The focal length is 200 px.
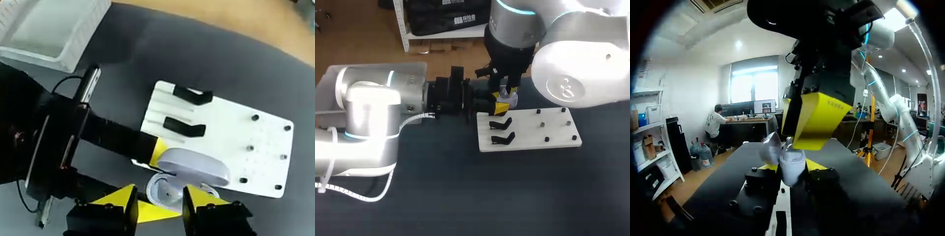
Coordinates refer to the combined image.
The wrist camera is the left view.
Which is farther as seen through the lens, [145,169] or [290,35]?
[290,35]

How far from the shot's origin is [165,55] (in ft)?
1.286

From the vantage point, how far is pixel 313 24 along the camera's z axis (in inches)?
51.44

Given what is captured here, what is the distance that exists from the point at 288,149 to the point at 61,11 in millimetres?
636

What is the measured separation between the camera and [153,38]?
403 mm

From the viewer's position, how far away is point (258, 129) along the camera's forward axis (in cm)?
34.4

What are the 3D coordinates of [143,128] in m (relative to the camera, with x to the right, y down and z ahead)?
(-0.024, 0.018, 0.344)

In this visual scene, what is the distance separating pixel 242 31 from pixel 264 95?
3.930 ft

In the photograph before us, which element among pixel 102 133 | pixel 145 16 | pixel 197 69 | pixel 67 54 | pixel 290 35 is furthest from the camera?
pixel 290 35

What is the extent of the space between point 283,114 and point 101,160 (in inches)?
14.82

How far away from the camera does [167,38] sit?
0.403 m

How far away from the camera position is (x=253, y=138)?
1.114 feet

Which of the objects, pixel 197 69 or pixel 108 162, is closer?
pixel 108 162

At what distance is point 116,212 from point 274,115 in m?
0.383

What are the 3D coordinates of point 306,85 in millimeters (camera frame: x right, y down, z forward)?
(360, -80, 377)

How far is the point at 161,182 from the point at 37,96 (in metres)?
0.098

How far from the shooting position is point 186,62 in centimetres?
38.7

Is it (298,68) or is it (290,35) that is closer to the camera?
(298,68)

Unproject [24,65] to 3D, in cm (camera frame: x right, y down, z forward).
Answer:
(-32.1, -12.7, 38.6)

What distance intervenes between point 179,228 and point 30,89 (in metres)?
0.317

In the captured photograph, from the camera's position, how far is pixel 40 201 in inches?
4.58

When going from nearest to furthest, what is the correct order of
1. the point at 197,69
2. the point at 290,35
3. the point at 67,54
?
the point at 67,54, the point at 197,69, the point at 290,35

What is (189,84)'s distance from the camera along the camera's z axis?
375 mm
